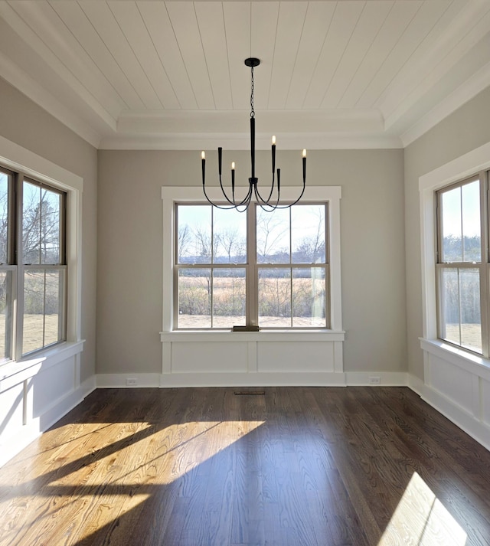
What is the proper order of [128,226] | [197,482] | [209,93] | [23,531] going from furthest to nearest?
[128,226], [209,93], [197,482], [23,531]

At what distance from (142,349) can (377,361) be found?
2639 mm

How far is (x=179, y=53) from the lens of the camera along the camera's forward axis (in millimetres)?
2912

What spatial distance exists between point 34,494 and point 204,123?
3.54 metres

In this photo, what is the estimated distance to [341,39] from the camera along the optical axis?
2752mm

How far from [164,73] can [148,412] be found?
2.99 meters

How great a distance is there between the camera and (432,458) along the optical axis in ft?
8.67

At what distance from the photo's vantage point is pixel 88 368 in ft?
13.4

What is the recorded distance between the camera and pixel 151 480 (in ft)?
7.84

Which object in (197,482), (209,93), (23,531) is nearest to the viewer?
(23,531)

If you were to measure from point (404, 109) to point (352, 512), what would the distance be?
332cm

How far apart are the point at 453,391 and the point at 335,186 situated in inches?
93.4

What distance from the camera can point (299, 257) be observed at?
444 cm

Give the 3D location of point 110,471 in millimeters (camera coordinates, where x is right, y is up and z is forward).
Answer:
(-881, -1300, 2504)

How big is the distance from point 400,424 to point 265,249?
2.25 m

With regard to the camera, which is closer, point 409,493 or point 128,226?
point 409,493

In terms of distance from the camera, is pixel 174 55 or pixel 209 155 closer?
pixel 174 55

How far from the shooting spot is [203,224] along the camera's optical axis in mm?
4438

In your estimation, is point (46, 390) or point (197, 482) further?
point (46, 390)

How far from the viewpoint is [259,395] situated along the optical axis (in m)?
3.97

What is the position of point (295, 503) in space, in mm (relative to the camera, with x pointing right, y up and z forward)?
(287, -1299, 2152)

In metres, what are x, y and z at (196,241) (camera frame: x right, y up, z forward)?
(-0.56, 0.36, 4.43)

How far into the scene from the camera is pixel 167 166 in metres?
4.31
